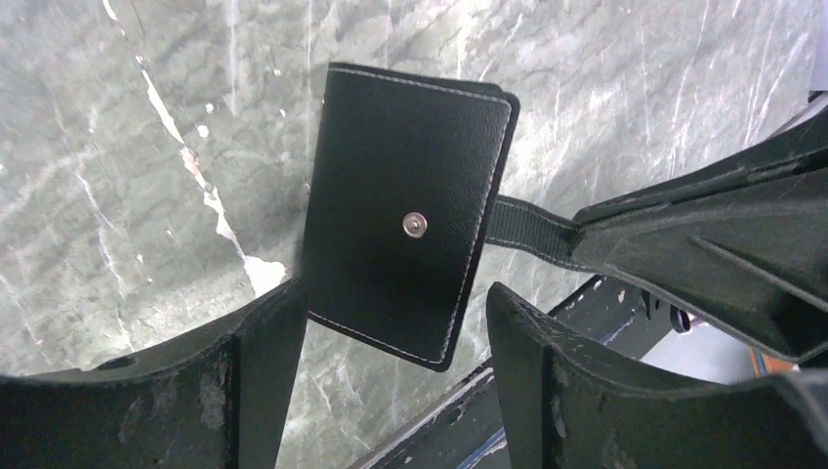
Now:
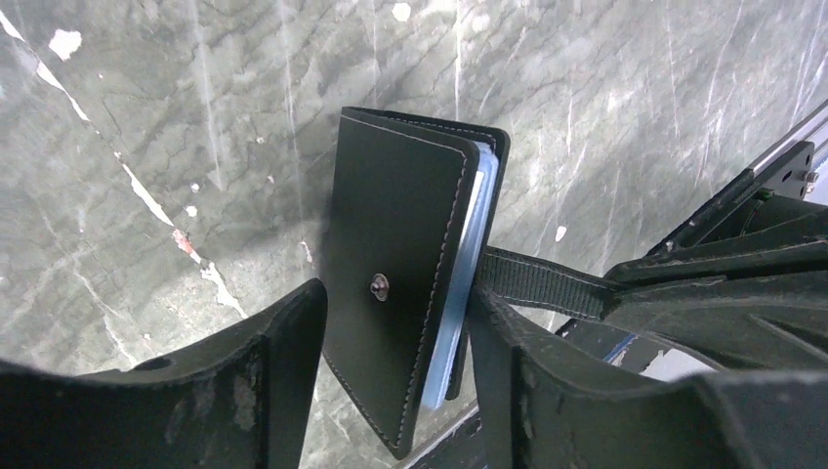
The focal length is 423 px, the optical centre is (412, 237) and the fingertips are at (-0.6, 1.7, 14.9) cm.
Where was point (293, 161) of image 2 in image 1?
[305, 99]
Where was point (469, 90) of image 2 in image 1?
[470, 62]
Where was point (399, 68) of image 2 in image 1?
[410, 29]
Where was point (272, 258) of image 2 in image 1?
[275, 195]
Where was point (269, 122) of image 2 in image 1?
[288, 56]
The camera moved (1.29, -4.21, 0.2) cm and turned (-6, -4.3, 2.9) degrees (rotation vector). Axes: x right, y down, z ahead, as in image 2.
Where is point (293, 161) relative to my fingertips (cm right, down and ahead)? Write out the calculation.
In image 1: (305, 99)
Lens distortion: small
With the camera's turn undone = (305, 99) rotated by (6, 4.3, -2.9) degrees = (327, 56)
Disparity in y = 56 - 161 = -105 px
Pixels from centre = 56 - 237 = -181 px
Depth = (focal length * move down - pixels from centre * move ahead) / disparity = (423 * (-4.21) - (-181) * 0.2) / (-105) = (-1780.83 - (-36.2)) / (-105) = -1744.63 / (-105) = 16.6 cm
Right of the camera = (x - centre x) * depth / focal length = (293 - 412) * 16.6 / 423 = -4.7 cm
Down from the camera = (y - centre y) * depth / focal length = (161 - 237) * 16.6 / 423 = -3.0 cm
From the fingertips = (right, down, depth) - fingertips = (-4.7, -3.0, 16.6) - (-0.6, 1.7, 14.9) = (-4.1, -4.7, 1.7) cm
Between the fingers? no
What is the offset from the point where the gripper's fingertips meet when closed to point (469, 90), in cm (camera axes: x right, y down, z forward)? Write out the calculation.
In image 1: (470, 62)
Lens distortion: small
With the camera's turn undone = (470, 62) rotated by (6, 4.3, -2.9) degrees = (496, 1)
Disparity in y = 1 - 90 = -89 px
Pixels from centre = 1 - 237 = -236 px
Depth = (focal length * move down - pixels from centre * move ahead) / disparity = (423 * (-4.21) - (-236) * 0.2) / (-89) = (-1780.83 - (-47.2)) / (-89) = -1733.63 / (-89) = 19.5 cm
Right of the camera = (x - centre x) * depth / focal length = (469 - 412) * 19.5 / 423 = 2.6 cm
Down from the camera = (y - centre y) * depth / focal length = (90 - 237) * 19.5 / 423 = -6.8 cm
From the fingertips = (right, down, depth) - fingertips = (2.6, -6.8, 19.5) - (-0.6, 1.7, 14.9) = (3.2, -8.5, 4.6) cm
Between the fingers? no
